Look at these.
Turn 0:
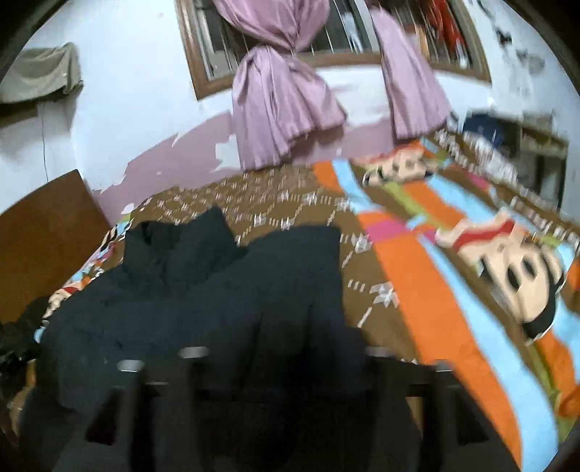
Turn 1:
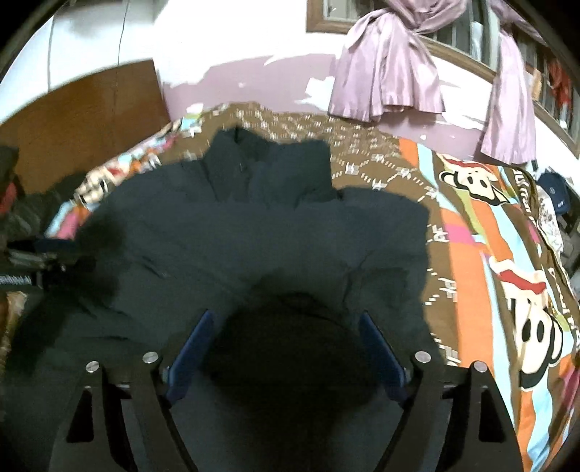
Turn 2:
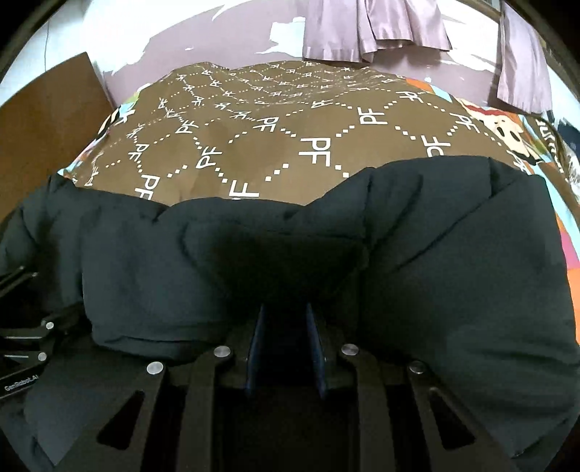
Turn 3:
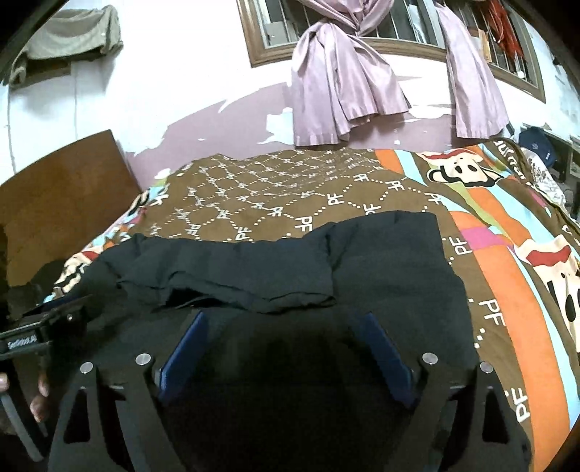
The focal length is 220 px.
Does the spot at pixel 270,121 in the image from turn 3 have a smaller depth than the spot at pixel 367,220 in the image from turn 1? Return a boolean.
False

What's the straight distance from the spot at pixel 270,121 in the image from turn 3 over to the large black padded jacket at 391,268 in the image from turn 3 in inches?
35.2

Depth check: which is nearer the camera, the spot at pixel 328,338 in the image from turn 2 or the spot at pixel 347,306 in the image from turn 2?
spot at pixel 328,338 in the image from turn 2

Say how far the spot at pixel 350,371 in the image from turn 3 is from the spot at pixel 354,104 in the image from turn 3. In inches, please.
33.6

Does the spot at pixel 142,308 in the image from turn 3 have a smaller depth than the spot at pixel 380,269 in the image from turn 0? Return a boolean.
True

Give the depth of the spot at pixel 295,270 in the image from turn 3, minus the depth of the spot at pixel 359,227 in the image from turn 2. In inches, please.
4.0

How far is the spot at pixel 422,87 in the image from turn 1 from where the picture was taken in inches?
22.5

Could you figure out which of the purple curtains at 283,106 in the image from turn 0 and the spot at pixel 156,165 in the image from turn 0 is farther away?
spot at pixel 156,165 in the image from turn 0

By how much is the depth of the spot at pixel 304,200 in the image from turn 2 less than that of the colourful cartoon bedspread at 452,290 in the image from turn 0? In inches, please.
1.9

